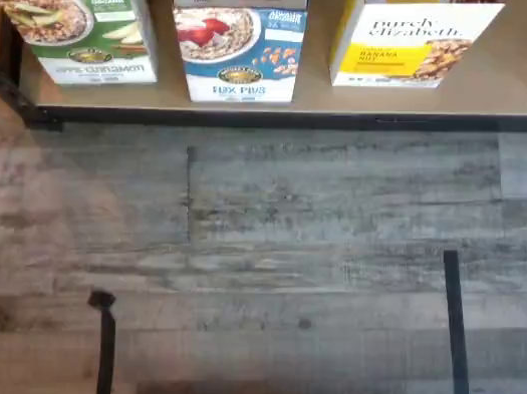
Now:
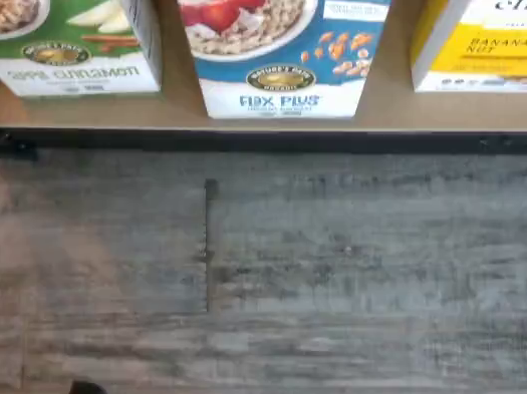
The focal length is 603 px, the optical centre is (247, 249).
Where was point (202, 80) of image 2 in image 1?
[188, 75]
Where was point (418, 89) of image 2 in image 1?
[334, 84]
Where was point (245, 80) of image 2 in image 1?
[216, 76]
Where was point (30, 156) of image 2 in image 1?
[58, 128]
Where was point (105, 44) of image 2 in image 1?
[125, 50]
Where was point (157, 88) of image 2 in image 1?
[155, 80]
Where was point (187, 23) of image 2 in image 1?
[180, 40]
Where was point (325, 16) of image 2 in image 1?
[266, 38]
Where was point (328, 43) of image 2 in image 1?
[269, 54]
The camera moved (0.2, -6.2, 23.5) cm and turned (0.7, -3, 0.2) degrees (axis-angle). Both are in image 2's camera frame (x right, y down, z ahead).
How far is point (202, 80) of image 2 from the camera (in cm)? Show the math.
Same point in image 1: (188, 75)
Lens distortion: small
Corrected for the turn = (188, 75) rotated by (-0.7, 3, -0.2) degrees = (219, 84)
Shift in x = 219 - 202 = 17 px
Pixels from centre = 219 - 247 = -28 px
Depth = (focal length * move right - pixels from centre * move ahead) / shift = (603 * 0.2 - (-28) * 23.5) / 17 = (120.6 - (-658)) / 17 = 778.6 / 17 = 45.8 cm
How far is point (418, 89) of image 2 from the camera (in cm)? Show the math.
Same point in image 1: (334, 84)
Lens distortion: small
Corrected for the turn = (334, 84) rotated by (-0.7, 3, -0.2) degrees = (366, 90)
Shift in x = 366 - 418 = -52 px
Pixels from centre = 366 - 247 = 119 px
Depth = (focal length * move right - pixels from centre * move ahead) / shift = (603 * 0.2 - 119 * 23.5) / (-52) = (120.6 - 2796.5) / (-52) = -2675.9 / (-52) = 51.5 cm
